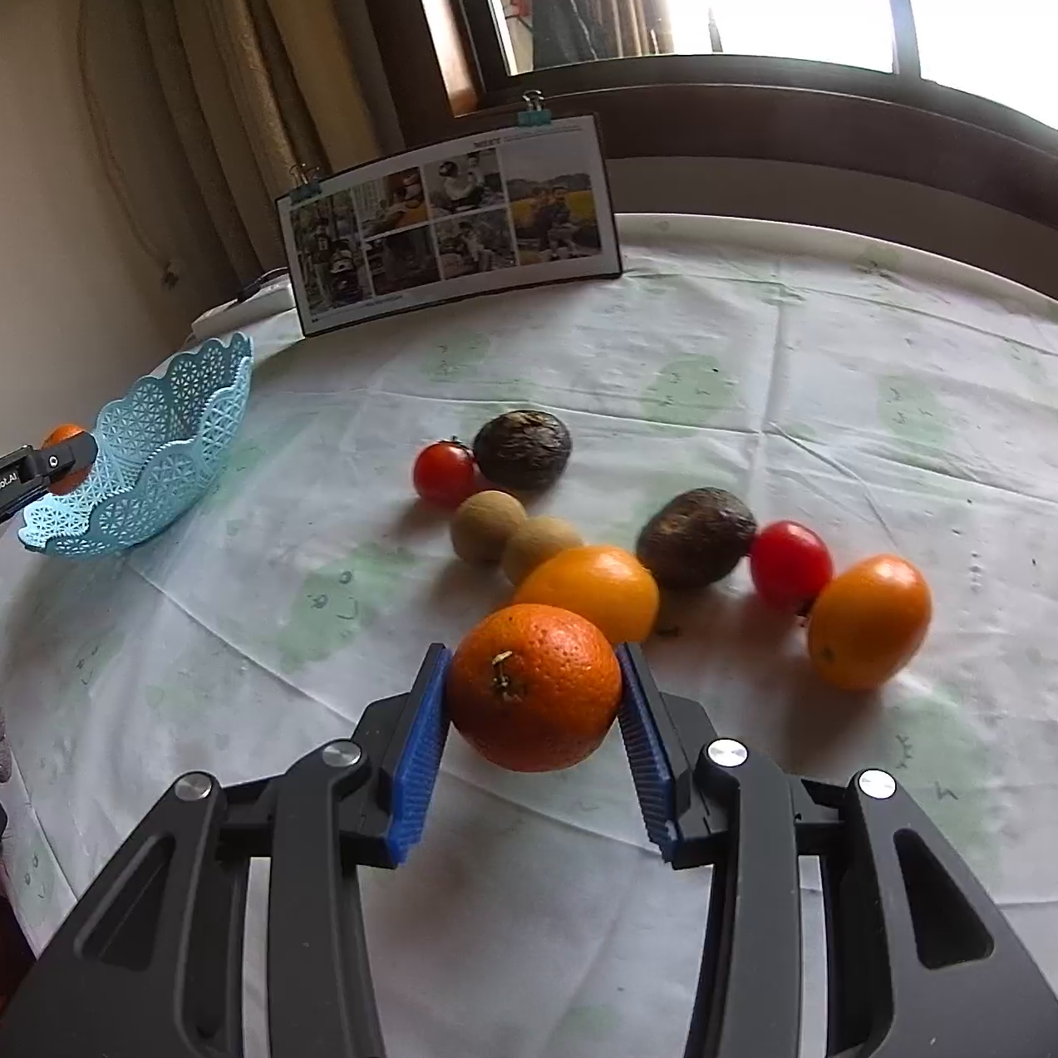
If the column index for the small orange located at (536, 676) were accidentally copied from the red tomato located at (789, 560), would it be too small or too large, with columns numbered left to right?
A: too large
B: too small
A: too large
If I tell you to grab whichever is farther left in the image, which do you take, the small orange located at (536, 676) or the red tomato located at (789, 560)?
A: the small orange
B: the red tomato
A: the small orange
